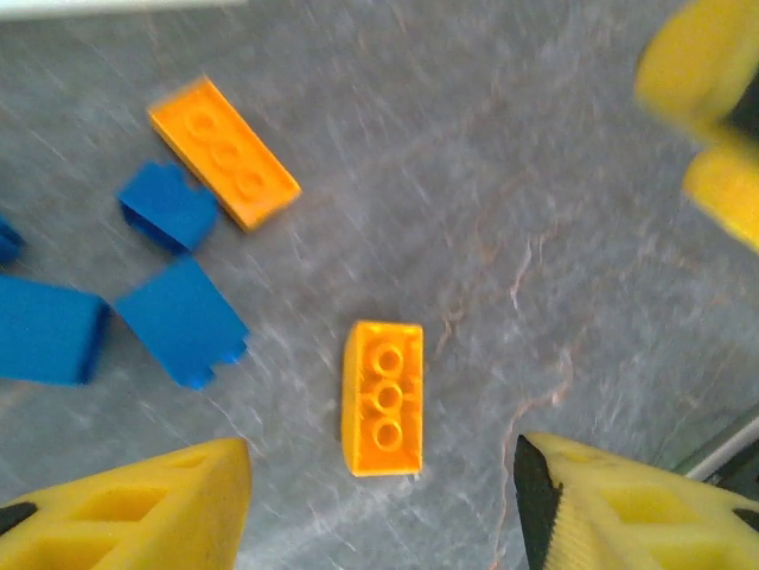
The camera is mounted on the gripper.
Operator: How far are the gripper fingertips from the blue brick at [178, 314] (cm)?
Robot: 10.8
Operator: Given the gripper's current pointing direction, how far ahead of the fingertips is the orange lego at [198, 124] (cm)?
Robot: 14.6
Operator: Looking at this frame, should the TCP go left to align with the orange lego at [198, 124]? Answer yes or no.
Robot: yes
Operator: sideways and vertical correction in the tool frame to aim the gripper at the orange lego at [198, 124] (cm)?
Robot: 8.1 to the left; 4.7 up
